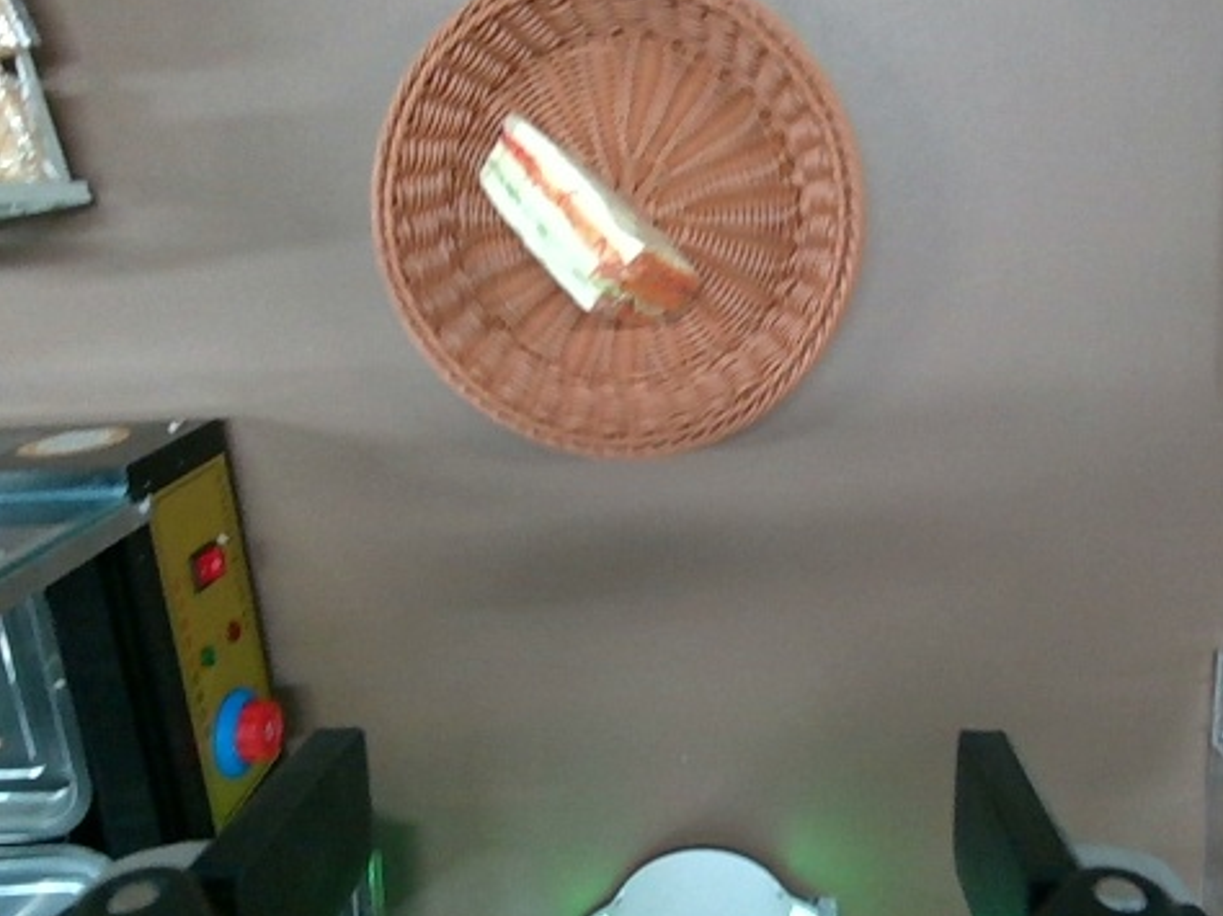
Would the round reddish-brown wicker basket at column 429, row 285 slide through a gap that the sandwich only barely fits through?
no
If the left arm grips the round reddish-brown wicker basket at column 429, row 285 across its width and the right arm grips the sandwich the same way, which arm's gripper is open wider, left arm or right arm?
left arm
